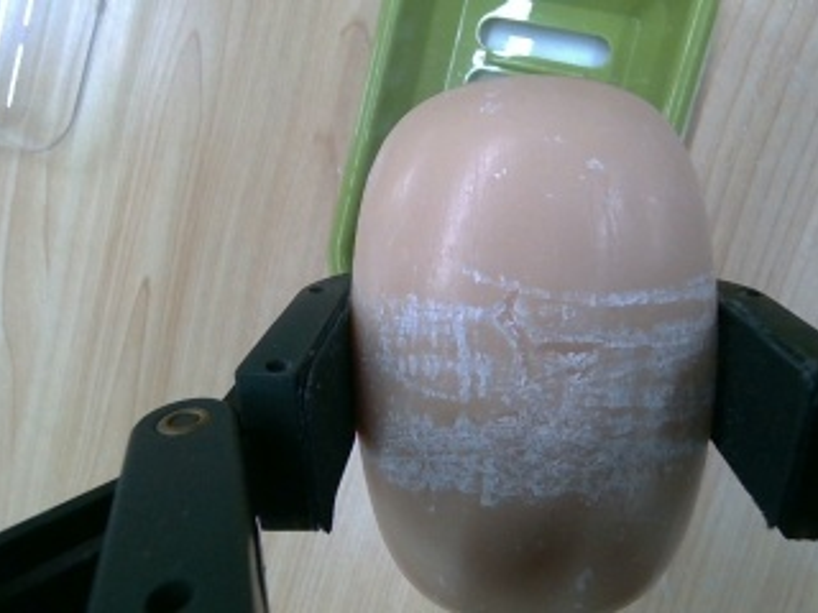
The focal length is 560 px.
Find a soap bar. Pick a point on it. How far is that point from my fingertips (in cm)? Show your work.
Where the fingertips would meet: at (520, 316), depth ≈ 11.2 cm
Soap bar: at (532, 295), depth ≈ 6.5 cm
Ahead = object depth − fingertip depth = 6.5 − 11.2 = -4.7 cm
Right of the fingertips ≈ -0.3 cm
Down from the fingertips ≈ -0.3 cm
Total distance = √(ahead² + right² + down²) = √((-4.7)² + (-0.3)² + (-0.3)²) = 4.7 cm
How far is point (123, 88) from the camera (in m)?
0.215
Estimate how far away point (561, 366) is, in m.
0.067
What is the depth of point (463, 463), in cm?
7.1
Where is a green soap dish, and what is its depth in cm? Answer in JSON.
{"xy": [630, 44], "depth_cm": 16.7}
